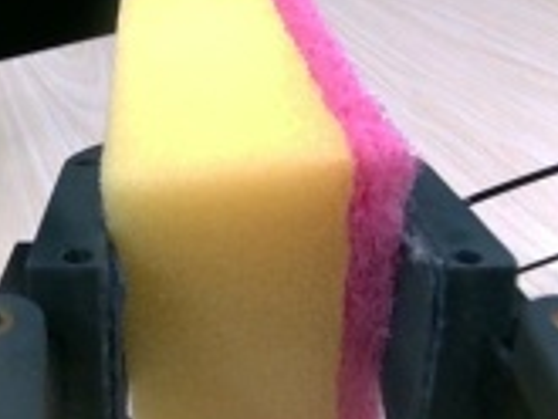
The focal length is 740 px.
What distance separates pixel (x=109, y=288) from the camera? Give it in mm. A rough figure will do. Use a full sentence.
Pixel (x=109, y=288) lies at roughly 71 mm from the camera.

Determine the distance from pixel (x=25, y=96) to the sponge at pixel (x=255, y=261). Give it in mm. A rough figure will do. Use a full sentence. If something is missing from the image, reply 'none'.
The actual distance between pixel (x=25, y=96) and the sponge at pixel (x=255, y=261) is close to 425 mm.

